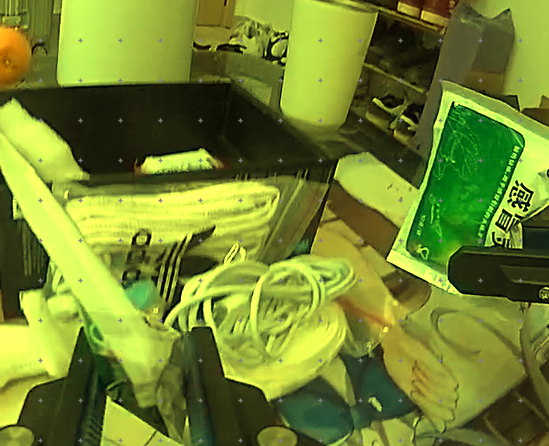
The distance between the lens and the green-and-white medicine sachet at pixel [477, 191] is 19.5 centimeters.
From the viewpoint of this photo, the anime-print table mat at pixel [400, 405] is 23.5 centimeters away.
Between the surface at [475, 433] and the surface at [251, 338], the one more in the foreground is the surface at [251, 338].
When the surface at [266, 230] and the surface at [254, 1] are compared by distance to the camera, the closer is the surface at [266, 230].
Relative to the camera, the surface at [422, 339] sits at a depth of 28.0 centimeters.
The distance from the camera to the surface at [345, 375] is 24.4 centimeters.
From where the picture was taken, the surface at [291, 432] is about 8.4 centimeters away.
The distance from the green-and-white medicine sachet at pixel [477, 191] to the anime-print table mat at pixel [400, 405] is 10.9 centimeters.
